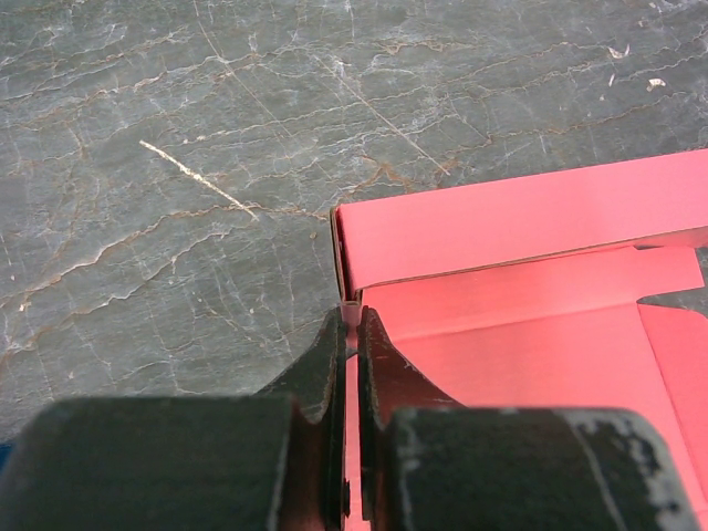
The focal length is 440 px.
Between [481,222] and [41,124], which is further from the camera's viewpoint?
[41,124]

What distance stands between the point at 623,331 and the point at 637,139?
97mm

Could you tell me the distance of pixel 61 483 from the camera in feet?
0.10

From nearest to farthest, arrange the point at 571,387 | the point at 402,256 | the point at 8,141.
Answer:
the point at 402,256, the point at 571,387, the point at 8,141

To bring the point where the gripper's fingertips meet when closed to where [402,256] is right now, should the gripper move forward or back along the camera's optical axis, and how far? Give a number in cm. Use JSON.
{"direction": "back", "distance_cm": 4.6}

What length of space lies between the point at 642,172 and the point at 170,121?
0.19 m

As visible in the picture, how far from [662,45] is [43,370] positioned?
0.33 meters

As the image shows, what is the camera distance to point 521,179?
109mm

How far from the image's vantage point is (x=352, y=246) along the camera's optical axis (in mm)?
104

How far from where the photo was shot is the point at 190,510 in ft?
0.10

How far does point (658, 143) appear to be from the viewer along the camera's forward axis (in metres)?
0.21

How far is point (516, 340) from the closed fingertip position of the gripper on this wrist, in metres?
0.07

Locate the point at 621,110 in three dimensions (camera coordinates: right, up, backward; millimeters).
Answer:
(129, 77, -213)

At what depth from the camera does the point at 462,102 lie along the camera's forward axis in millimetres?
211

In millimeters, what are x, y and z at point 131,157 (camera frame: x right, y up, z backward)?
(-106, 50, -198)

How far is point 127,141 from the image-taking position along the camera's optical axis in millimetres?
201

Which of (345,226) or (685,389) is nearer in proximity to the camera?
(345,226)

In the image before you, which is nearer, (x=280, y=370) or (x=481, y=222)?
(x=481, y=222)

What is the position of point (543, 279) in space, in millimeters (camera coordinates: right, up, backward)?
(76, -5, -181)

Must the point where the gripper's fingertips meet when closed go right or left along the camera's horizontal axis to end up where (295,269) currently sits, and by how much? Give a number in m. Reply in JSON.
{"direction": "left", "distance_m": 0.025}

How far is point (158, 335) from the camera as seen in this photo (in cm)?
17.5

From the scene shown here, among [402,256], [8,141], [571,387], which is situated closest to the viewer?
[402,256]

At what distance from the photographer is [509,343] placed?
0.17 meters

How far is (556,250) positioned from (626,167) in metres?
0.03

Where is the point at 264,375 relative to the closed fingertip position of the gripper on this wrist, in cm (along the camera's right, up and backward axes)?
(-3.6, -2.4, -2.2)

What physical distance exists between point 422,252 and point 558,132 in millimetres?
146

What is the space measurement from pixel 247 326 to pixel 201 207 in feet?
0.19
